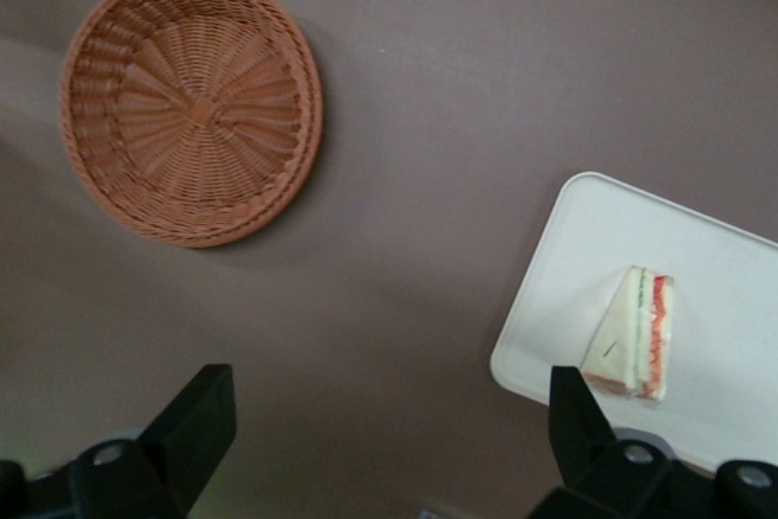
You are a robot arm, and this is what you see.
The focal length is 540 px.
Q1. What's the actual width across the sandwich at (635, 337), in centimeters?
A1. approx. 7.4 centimeters

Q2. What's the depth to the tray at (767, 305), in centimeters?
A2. approx. 59.1 centimeters

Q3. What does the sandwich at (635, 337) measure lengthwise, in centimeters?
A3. approx. 14.0 centimeters

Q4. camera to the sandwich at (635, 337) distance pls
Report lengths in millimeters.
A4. approx. 597 millimeters

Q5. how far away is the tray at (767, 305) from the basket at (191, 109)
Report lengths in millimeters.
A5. approx. 679 millimeters

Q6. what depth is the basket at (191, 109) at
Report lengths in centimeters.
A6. approx. 60.9 centimeters

